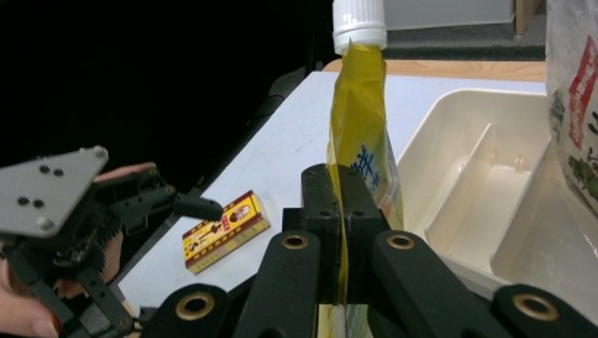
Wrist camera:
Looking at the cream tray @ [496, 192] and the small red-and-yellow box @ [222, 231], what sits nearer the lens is the cream tray.
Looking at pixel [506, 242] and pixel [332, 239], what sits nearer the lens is pixel [332, 239].
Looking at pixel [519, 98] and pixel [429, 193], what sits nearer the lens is pixel [519, 98].
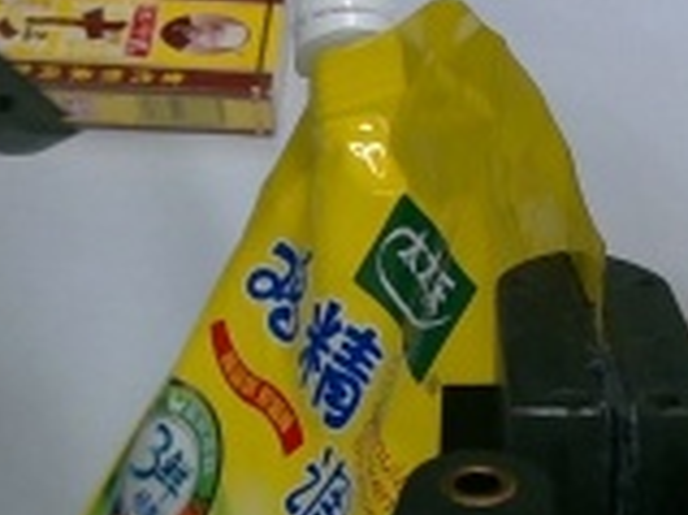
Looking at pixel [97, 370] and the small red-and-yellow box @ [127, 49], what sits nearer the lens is pixel [97, 370].
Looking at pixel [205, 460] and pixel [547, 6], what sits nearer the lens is pixel [205, 460].
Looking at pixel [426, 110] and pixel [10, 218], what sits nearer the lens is pixel [426, 110].
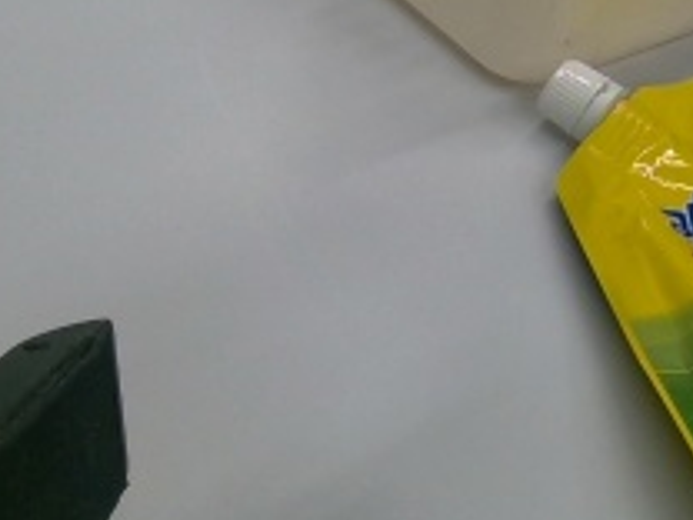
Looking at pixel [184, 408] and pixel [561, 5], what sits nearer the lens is pixel [184, 408].
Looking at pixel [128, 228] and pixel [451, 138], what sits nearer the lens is pixel [128, 228].
